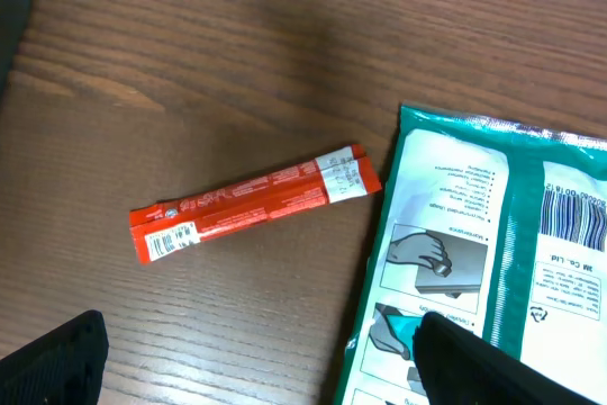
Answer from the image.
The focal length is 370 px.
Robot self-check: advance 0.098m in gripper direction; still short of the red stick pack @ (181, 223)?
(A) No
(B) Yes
(B)

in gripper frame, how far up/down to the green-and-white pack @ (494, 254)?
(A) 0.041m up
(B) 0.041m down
(B)

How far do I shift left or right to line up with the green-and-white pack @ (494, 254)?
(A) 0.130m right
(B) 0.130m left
(A)

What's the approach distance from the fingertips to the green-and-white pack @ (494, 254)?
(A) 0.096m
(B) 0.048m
(A)

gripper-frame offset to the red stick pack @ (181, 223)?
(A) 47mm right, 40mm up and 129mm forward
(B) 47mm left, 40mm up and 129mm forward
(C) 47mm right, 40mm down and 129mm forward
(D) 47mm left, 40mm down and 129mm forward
(D)

